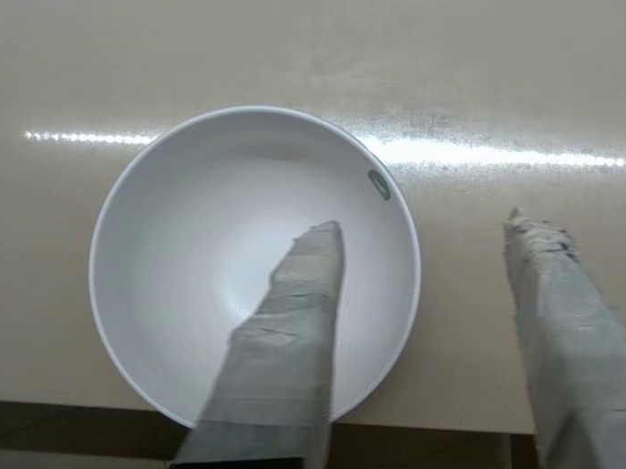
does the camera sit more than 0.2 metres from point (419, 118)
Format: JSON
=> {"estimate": true}
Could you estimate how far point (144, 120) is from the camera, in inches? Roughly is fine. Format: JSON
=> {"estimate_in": 11}
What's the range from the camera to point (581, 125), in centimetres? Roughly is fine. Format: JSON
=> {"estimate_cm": 25}
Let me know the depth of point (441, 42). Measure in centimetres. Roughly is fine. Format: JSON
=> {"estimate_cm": 26}
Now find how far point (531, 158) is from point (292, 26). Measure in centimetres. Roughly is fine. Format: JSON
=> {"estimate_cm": 12}
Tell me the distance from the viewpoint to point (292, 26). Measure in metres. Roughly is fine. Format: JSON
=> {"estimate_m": 0.27}
